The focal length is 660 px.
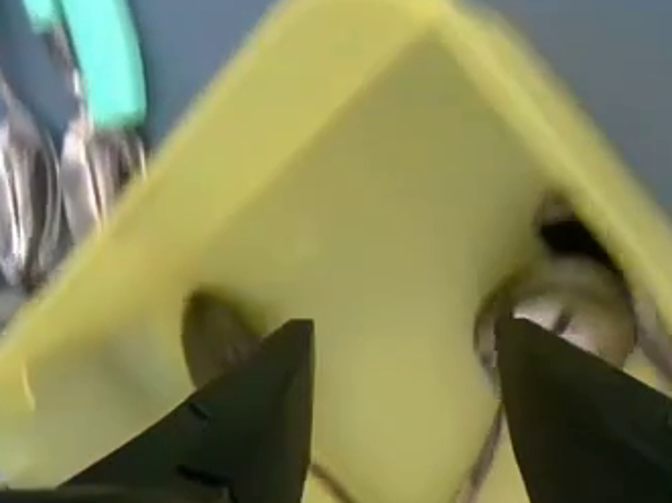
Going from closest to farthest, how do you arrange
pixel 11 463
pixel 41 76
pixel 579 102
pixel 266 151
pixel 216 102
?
pixel 216 102 → pixel 579 102 → pixel 266 151 → pixel 11 463 → pixel 41 76

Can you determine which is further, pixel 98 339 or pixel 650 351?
pixel 98 339

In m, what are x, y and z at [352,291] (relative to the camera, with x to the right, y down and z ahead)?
(0.005, 0.012, 0.202)

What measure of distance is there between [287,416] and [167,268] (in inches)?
5.83

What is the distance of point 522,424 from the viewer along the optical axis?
0.09 meters

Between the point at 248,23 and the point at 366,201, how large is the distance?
0.06 m

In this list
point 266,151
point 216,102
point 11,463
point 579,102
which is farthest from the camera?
point 11,463

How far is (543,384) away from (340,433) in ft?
0.48

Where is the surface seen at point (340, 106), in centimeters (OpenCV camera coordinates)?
(0.1, -3.9, 17.8)

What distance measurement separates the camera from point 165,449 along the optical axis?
6.4 centimetres

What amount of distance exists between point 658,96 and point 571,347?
0.08m

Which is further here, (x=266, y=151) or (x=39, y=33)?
(x=39, y=33)

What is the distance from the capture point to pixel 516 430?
0.10 m

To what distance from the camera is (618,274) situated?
16.2 cm

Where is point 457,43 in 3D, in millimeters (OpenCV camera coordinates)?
(19, -32, 102)

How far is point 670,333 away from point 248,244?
124 millimetres

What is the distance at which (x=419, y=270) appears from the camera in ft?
0.62

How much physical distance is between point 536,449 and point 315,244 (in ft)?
0.39

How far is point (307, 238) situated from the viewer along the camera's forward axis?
20.1 centimetres

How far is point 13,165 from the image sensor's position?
229 mm

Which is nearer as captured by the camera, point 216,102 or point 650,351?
point 216,102

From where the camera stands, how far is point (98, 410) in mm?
230

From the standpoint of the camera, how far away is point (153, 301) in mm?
231
